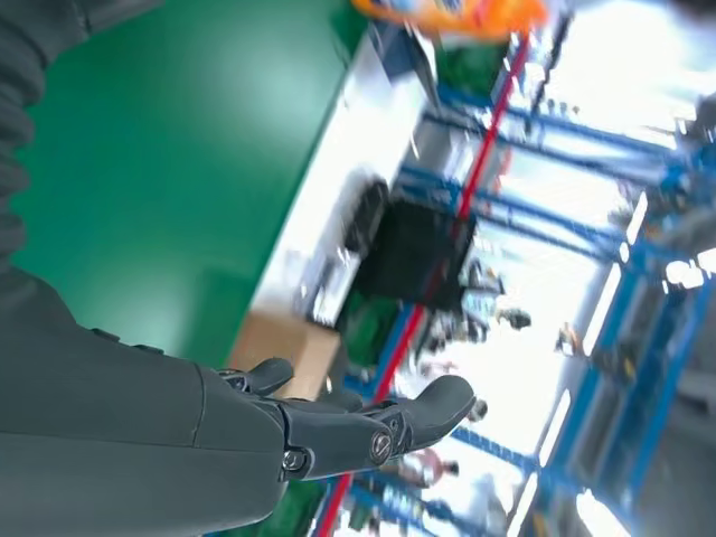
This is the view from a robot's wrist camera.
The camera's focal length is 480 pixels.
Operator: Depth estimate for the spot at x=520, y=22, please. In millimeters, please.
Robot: 625 mm
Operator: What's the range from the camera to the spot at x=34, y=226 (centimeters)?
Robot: 38.0 cm
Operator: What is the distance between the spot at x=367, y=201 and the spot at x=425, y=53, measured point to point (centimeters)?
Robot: 33.5 cm
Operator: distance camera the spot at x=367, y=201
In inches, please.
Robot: 42.5 in
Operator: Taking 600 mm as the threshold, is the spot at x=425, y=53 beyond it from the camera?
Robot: yes
